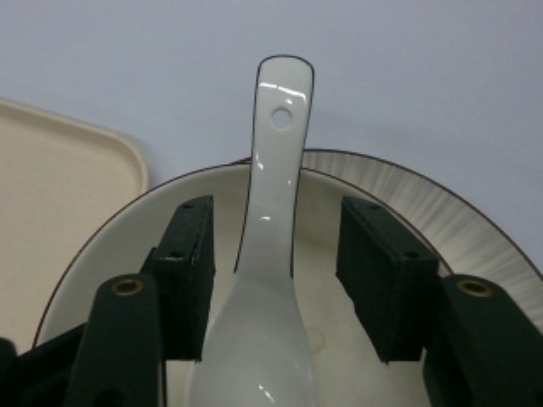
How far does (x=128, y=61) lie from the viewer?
22.8 cm

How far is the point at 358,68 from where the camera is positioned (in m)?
0.238

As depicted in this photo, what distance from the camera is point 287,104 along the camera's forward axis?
0.371 ft

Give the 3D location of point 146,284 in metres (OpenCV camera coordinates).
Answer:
(-0.023, 0.015, 0.067)

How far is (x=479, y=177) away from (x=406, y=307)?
163mm

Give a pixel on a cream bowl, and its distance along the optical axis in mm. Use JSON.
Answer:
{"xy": [99, 246], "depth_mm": 104}

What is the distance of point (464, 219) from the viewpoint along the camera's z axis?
163 millimetres

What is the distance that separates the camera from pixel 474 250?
6.32 inches

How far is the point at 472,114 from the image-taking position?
0.227 metres

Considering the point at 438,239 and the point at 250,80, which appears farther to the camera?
the point at 250,80

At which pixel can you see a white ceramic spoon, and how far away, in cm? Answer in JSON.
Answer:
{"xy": [272, 211], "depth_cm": 11.7}

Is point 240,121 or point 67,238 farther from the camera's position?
point 240,121

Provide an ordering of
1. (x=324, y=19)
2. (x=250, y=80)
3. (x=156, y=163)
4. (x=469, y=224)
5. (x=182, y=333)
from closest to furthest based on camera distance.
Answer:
(x=182, y=333) → (x=469, y=224) → (x=156, y=163) → (x=250, y=80) → (x=324, y=19)

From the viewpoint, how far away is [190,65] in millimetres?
230

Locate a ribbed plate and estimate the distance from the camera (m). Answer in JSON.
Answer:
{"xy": [481, 221], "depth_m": 0.161}

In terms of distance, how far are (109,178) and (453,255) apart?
0.551 ft

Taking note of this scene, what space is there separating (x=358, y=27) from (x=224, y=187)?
0.637 ft

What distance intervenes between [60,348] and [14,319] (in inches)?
4.75

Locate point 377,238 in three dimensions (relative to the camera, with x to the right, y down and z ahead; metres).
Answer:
(0.022, 0.007, 0.080)

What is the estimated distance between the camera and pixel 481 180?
20.6 centimetres
